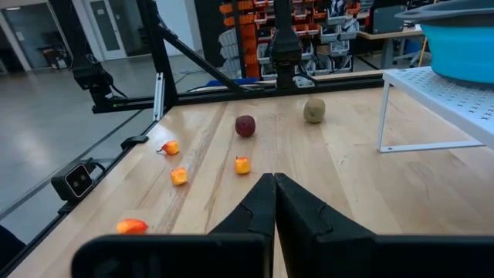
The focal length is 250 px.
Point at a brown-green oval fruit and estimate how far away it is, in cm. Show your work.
Location: (314, 108)
Opposite edges: (314, 98), (314, 122)
Span in pixels = 122 - 98 = 24 px
Actual span ≈ 5.3 cm
Distance from the camera = focal length * actual span / span in pixels = 250 * 5.3 / 24 = 55.2 cm
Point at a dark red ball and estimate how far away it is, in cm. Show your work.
Location: (244, 122)
Opposite edges: (245, 115), (245, 137)
Span in pixels = 137 - 115 = 22 px
Actual span ≈ 4.6 cm
Distance from the camera = focal length * actual span / span in pixels = 250 * 4.6 / 22 = 52.3 cm
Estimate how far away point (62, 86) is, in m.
5.108
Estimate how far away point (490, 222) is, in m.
0.280
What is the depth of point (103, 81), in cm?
77.3
